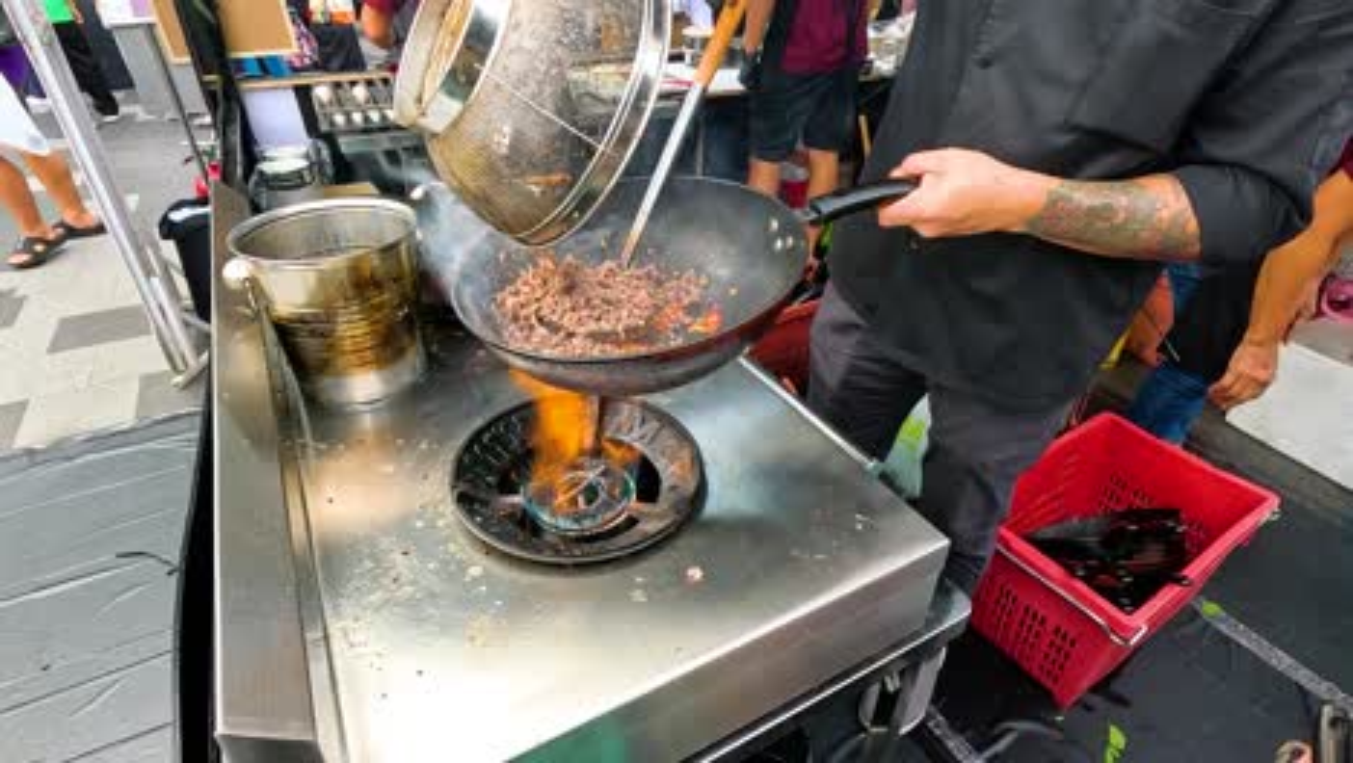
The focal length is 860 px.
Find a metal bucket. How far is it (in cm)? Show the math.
Position in the image: (336, 293)
Opposite edges: (290, 206), (394, 391)
Size in pixels = sqrt((394 - 290)**2 + (391 - 206)**2) = 212 px
Physical size ~ 20.9 cm
Distance = focal length * physical size / size in pixels = 860 * 20.9 / 212 = 84.8 cm
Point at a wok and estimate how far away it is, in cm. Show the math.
Position in the image: (680, 244)
Opposite edges: (472, 330), (912, 186)
Size in pixels = sqrt((912 - 472)**2 + (330 - 186)**2) = 463 px
Physical size ~ 43.9 cm
Distance = focal length * physical size / size in pixels = 860 * 43.9 / 463 = 81.5 cm
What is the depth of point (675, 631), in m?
0.66
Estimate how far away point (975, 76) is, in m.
0.81
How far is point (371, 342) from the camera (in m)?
0.85
